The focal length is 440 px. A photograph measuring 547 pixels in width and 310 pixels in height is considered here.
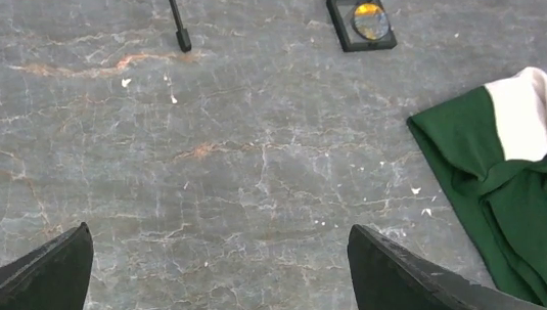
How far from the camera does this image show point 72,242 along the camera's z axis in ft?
0.397

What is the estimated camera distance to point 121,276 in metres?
0.343

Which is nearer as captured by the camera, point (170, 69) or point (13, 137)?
point (13, 137)

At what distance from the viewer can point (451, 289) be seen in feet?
0.307

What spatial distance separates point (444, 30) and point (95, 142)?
44.8 cm

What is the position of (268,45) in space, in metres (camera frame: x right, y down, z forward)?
(-0.007, -0.116, 0.480)

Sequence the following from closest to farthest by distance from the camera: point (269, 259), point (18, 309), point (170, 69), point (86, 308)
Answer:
point (18, 309), point (86, 308), point (269, 259), point (170, 69)

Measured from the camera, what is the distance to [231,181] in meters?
0.408

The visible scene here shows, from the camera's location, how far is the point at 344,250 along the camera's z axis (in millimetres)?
424

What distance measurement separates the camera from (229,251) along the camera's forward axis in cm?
38.3

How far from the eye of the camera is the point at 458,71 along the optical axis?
0.569m

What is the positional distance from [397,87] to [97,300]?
1.273ft

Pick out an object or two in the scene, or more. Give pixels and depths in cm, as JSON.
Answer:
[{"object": "brooch", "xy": [370, 19], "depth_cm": 52.8}]

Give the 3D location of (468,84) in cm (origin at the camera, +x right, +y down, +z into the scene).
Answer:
(23.4, -8.4, 56.7)

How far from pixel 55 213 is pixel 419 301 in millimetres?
322

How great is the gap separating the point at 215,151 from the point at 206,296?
13.2 cm

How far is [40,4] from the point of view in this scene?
15.87 inches

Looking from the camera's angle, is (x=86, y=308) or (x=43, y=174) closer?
(x=86, y=308)
